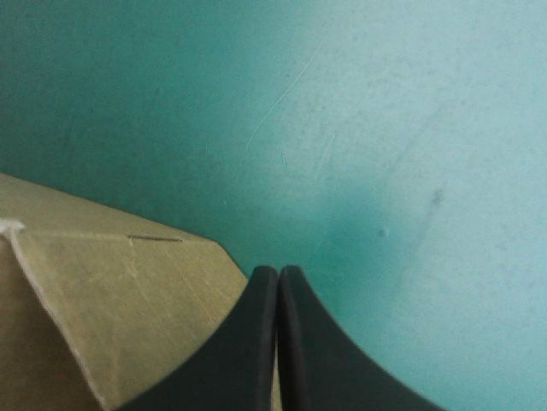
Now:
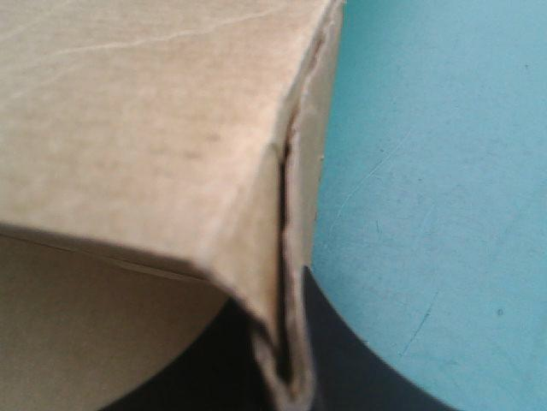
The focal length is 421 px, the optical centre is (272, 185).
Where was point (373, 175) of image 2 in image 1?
[282, 117]
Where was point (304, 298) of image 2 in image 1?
on the gripper
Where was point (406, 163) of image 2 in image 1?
[314, 101]
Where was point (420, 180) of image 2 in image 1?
[326, 120]
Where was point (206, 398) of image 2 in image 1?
on the gripper
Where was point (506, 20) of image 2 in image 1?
out of view
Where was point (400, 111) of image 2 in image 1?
[310, 39]
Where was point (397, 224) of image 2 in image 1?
[304, 168]
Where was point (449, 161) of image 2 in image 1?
[355, 98]
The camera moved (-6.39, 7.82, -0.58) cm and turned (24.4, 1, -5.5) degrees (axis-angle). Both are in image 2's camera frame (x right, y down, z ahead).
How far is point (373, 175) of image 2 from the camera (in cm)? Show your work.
In image 1: (282, 117)
Lens distortion: small
With the camera's turn undone = (282, 117) rotated by (-24.4, -1, 5.5) degrees = (272, 300)
Disparity in y = 300 − 175 = 125 px
Pixels from centre = 300 − 185 = 115 px
Depth = (focal length × move down − pixels from centre × move ahead) / disparity = (421 × 7.82 − 115 × (-0.58)) / 125 = (3292.22 − (-66.7)) / 125 = 3358.92 / 125 = 26.9 cm
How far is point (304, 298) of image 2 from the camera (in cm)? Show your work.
In image 1: it moves with the camera, so can't triangulate
Estimated depth ≈ 9.8 cm
